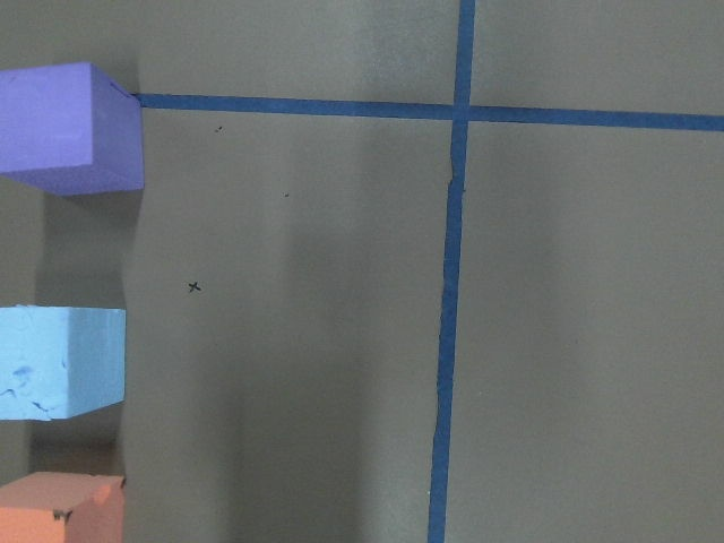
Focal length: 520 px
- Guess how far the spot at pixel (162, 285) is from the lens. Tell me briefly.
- From where the picture was taken, the spot at pixel (162, 285) is about 34.2 centimeters away.
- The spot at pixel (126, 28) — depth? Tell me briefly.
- The camera sees the spot at pixel (126, 28) at a depth of 35.8 centimeters.
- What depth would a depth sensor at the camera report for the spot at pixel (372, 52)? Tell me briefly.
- The spot at pixel (372, 52) is at a depth of 34.5 centimeters.
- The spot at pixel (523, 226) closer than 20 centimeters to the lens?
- No
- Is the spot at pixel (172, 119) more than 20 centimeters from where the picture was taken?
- Yes
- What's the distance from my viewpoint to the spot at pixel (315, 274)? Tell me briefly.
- From the viewpoint of this photo, the spot at pixel (315, 274) is 33.6 centimeters away.
